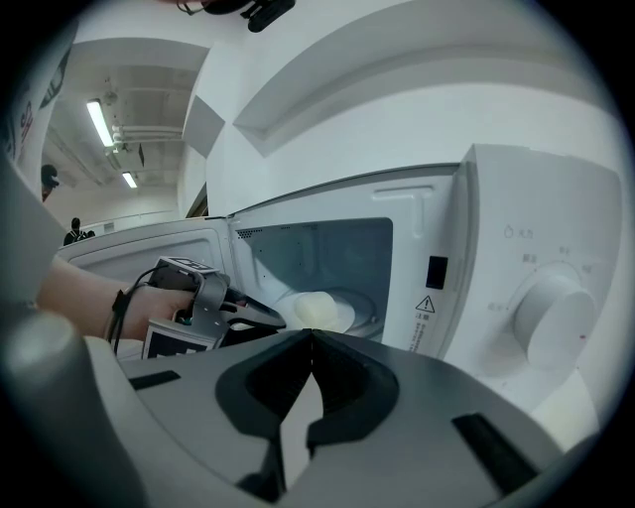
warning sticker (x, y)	(425, 305)
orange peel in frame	No
